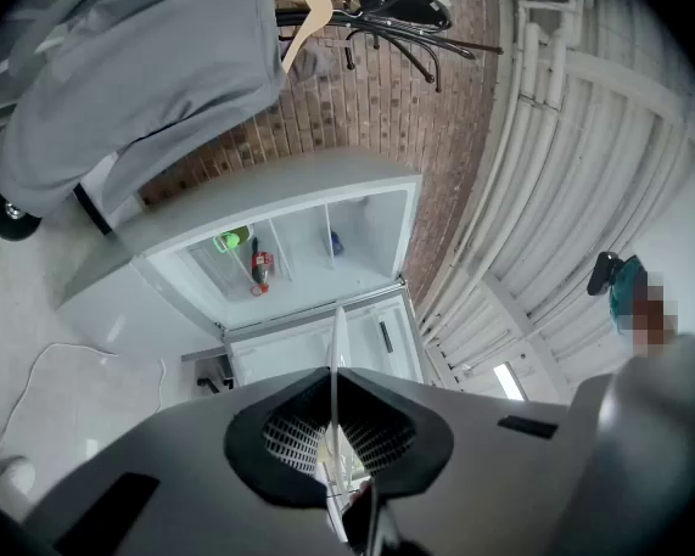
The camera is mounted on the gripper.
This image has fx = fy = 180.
Of point <318, 140> and point <464, 169>, the one nearer the lens is point <318, 140>.
The distance between the camera and point <267, 329> comes out to 683 millimetres.
Measured in 3D, the distance from point <349, 380> to point <242, 133> is 877 millimetres.
As far as I can tell, point <349, 380> is 87 millimetres from the camera.
The depth of point <341, 302> is 757 millimetres.
Point <216, 307> has a depth from the camera of 652 millimetres.
The distance between the lens and point <242, 133> is 546 millimetres.
The vector from point <216, 307> to point <464, 169> has a length of 1659 millimetres.
